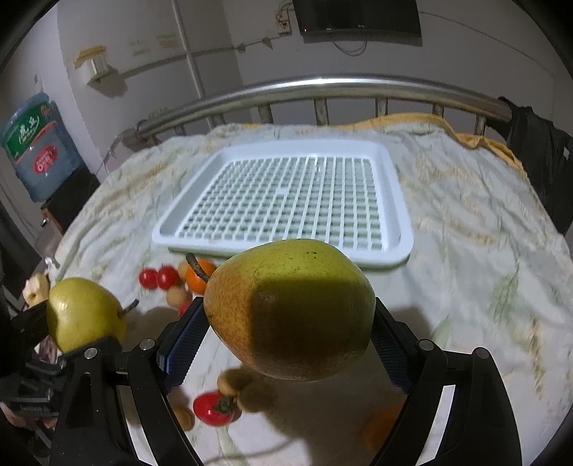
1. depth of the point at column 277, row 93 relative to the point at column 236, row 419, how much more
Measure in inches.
11.4
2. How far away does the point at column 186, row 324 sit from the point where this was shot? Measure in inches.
3.3
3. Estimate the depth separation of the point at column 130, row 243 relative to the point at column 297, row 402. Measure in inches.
6.7
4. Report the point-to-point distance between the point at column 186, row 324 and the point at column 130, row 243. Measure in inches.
12.5
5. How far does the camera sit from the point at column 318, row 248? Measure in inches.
3.2
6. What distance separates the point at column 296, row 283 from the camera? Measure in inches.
2.7
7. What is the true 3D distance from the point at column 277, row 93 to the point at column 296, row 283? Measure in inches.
19.6
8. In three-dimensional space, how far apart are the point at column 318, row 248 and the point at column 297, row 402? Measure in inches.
5.5
